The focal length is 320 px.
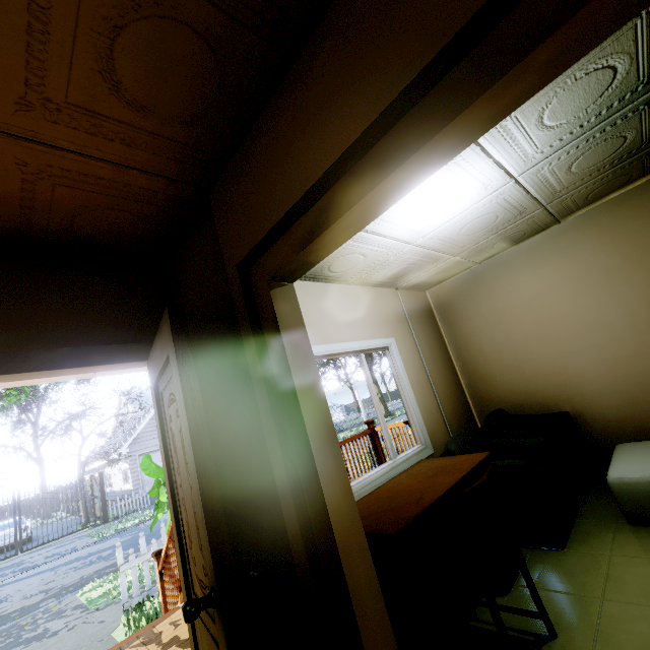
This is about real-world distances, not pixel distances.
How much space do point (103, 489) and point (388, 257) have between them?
70.8ft

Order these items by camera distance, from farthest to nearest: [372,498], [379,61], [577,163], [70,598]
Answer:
[70,598] > [577,163] > [372,498] > [379,61]

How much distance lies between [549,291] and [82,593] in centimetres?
1178

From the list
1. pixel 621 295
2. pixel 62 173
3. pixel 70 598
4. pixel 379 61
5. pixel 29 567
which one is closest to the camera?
pixel 379 61

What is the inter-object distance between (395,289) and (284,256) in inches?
134

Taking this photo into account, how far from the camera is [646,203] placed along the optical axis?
135 inches

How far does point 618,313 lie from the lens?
3.62 meters

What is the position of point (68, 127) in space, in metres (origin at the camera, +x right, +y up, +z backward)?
(-1.00, 0.77, -1.26)

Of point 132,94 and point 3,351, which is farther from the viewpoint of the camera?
point 3,351

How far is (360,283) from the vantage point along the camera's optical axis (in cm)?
395

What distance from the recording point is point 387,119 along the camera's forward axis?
39.5 inches

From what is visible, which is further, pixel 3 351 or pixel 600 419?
pixel 600 419

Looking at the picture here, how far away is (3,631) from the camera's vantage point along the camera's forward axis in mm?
7035

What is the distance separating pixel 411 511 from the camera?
1926 millimetres

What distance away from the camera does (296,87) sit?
124cm

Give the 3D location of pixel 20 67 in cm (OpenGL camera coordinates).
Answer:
(-98, 83, -105)

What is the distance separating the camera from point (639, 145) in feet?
8.80

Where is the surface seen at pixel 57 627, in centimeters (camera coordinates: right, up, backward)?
(-505, -570, -613)

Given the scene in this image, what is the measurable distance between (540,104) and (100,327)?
9.63 ft

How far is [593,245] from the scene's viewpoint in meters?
3.75

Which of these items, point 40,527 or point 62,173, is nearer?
point 62,173

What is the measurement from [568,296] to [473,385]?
65.7 inches

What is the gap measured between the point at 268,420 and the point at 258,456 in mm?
265
